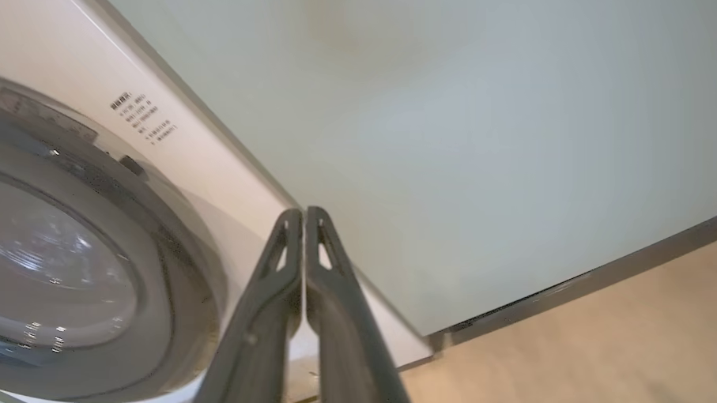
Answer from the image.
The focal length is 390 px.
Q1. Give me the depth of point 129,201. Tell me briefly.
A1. It's about 29.3 cm away.

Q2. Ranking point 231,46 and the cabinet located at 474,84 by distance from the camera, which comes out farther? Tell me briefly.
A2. The more distant is the cabinet located at 474,84.

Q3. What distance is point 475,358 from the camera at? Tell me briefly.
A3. Maybe 57.6 cm.

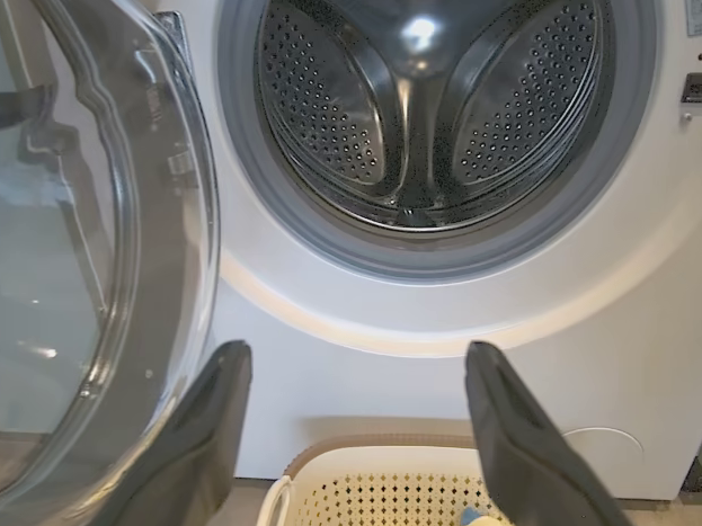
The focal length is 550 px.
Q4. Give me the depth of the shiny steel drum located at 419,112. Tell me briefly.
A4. It's about 46.4 cm away.

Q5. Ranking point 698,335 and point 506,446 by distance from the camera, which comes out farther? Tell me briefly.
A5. The more distant is point 698,335.

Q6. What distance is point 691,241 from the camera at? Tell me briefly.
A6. Maybe 44.4 cm.

